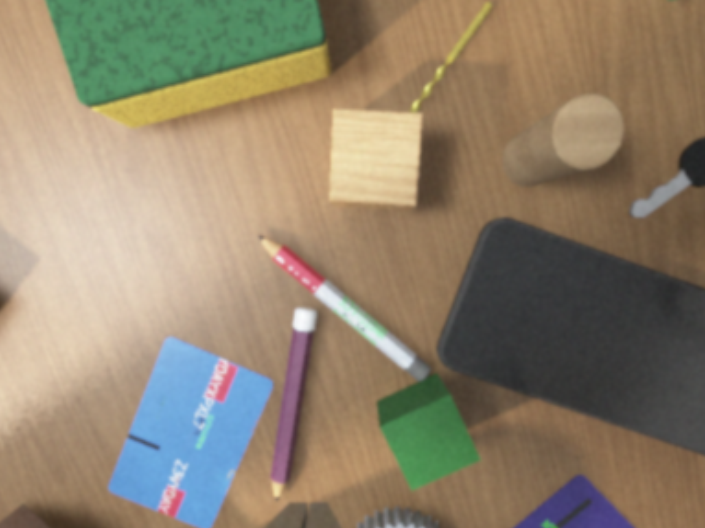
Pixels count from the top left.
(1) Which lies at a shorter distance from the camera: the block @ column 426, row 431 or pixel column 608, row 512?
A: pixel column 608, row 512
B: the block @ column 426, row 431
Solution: B
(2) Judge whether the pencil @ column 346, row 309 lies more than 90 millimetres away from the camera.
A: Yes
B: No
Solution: A
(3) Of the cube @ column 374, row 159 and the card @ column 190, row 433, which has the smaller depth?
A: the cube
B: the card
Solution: A
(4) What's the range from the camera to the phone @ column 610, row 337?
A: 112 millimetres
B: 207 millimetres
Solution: B
